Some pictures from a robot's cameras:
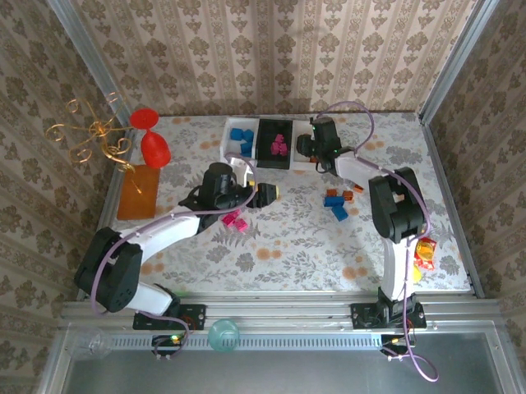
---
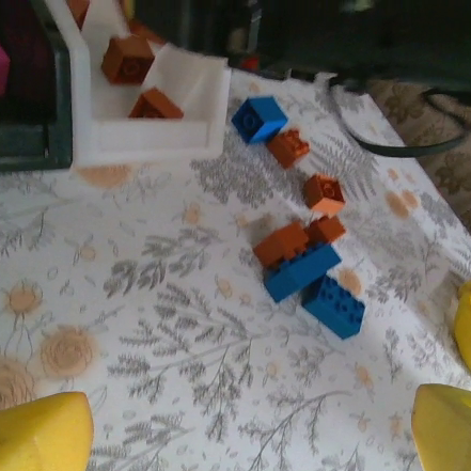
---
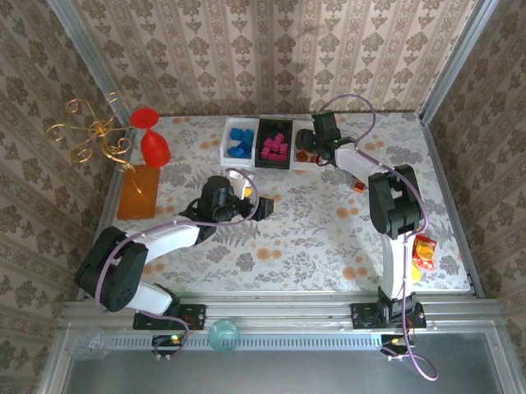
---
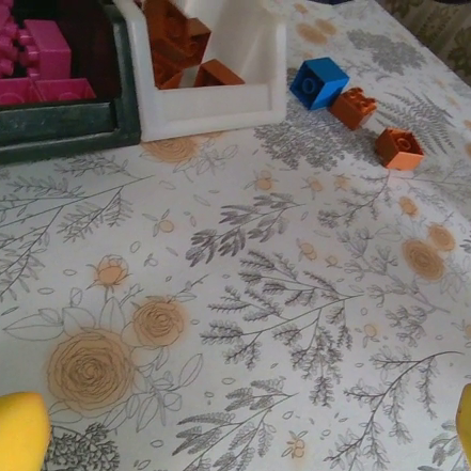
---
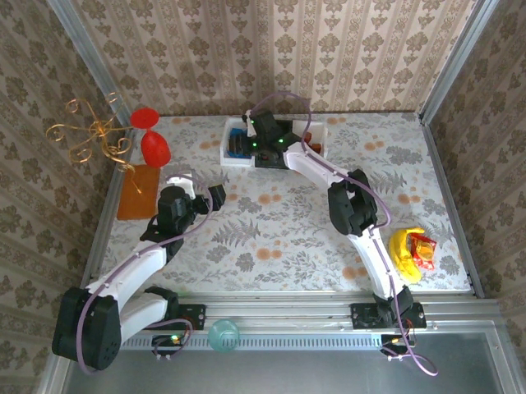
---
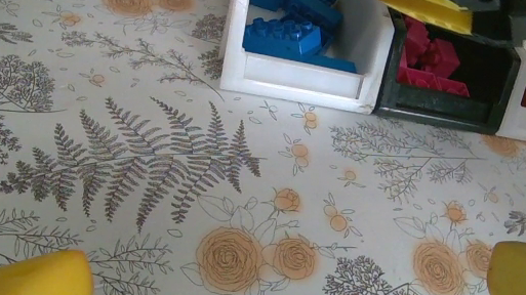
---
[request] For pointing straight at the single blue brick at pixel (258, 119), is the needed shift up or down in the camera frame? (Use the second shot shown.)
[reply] up
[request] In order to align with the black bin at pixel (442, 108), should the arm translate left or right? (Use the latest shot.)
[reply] right
